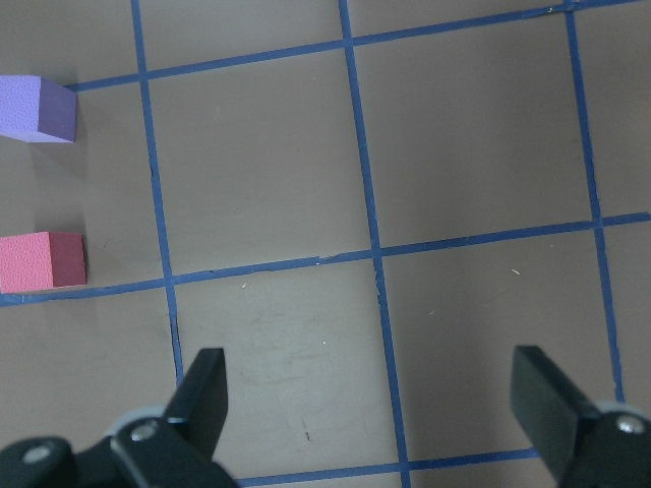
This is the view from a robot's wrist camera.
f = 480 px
Prompt: Quick one: depth of the purple block at [37, 108]?
A: 19.5 inches
B: 36.8 inches
C: 10.3 inches
Response: A

Prompt: Please determine whether the point at [194, 377] is closer to the camera than the point at [302, 196].
A: No
B: Yes
Response: B

Prompt: Now find how far the purple block at [37, 108] is from the point at [587, 70].
A: 15.2 inches
B: 23.1 inches
Response: B

